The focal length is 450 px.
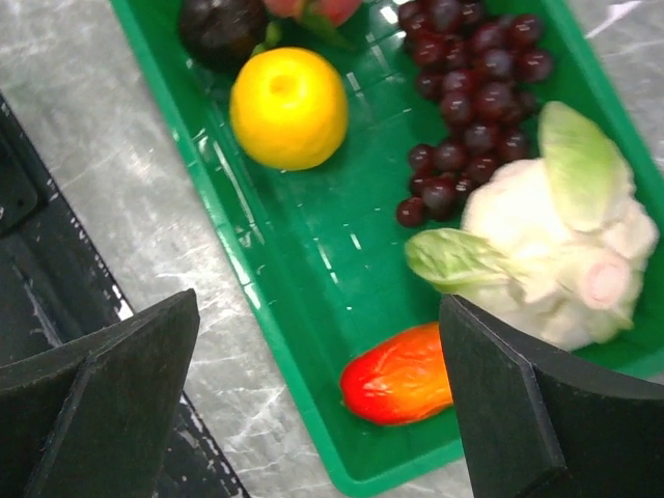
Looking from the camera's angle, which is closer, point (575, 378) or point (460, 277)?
point (575, 378)

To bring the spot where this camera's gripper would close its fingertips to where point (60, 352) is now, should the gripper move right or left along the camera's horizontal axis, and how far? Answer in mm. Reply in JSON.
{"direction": "left", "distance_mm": 53}

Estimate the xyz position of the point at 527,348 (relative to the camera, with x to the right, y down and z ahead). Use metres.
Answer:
(0.041, 0.021, 0.094)

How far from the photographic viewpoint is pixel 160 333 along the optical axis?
0.384 feet

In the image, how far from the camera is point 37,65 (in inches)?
14.46

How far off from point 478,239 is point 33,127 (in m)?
0.36

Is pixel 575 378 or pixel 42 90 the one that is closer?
pixel 575 378

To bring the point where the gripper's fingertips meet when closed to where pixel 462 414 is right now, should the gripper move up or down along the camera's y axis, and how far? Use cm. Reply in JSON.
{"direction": "down", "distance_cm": 2.7}

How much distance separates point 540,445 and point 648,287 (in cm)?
25.7

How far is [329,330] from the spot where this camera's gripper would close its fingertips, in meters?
0.18

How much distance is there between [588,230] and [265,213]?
0.697 feet

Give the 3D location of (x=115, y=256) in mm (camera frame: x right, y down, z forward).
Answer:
(-171, 6, 355)

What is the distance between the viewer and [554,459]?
71 millimetres

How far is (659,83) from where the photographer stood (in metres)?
0.30

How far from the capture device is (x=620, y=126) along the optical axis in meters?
0.25

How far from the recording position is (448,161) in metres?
0.28

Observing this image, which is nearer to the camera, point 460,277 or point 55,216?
point 460,277

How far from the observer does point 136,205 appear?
0.35 meters

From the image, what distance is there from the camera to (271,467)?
33.5cm

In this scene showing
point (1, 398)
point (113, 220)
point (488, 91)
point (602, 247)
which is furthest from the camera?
point (113, 220)

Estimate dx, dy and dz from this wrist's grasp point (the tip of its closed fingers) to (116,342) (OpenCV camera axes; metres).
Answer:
(-0.042, 0.002, -0.052)

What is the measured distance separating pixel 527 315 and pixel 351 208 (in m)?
0.14

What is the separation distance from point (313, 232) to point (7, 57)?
0.976 feet

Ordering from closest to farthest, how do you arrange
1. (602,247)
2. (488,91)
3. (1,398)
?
(1,398) < (602,247) < (488,91)

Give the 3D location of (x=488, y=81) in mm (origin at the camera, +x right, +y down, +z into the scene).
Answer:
(91, -98, 260)

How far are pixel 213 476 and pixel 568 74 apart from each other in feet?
1.21

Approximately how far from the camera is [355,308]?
1.073 ft
